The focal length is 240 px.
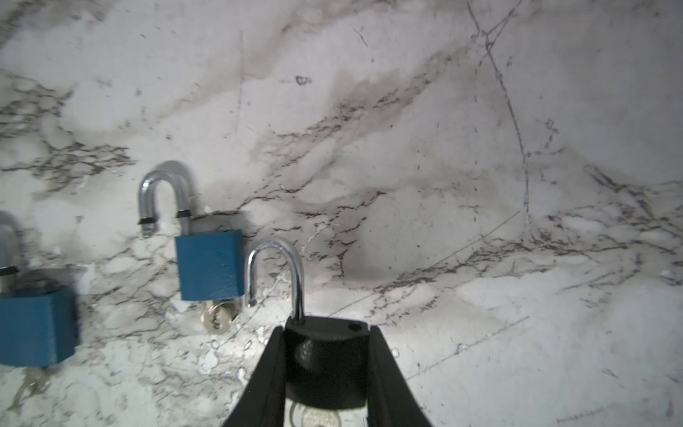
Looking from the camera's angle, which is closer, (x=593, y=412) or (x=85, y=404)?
(x=593, y=412)

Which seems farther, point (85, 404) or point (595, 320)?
point (85, 404)

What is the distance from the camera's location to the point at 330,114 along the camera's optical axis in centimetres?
13.4

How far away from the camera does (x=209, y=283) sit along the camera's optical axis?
130mm

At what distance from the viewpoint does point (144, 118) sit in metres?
0.143

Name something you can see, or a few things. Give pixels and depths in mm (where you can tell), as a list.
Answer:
- blue padlock [208, 264]: 129 mm
- silver key [319, 417]
- chrome shackle [297, 279]: 92 mm
- dark padlock [324, 365]: 81 mm

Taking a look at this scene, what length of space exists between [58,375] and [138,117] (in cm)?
16.6

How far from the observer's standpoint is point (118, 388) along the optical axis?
15.2 centimetres

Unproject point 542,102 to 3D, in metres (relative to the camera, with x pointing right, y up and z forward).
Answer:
(0.111, 0.050, 0.125)

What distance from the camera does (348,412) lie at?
0.140 m

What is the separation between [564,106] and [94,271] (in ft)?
0.939

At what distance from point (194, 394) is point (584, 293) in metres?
0.230

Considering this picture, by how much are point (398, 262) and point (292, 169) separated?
0.078 m

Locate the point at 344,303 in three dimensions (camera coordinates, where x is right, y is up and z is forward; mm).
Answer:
(7, -53, 138)

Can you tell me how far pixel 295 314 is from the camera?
90 mm

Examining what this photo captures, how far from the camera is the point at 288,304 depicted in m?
0.140

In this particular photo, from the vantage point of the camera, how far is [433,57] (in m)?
0.128
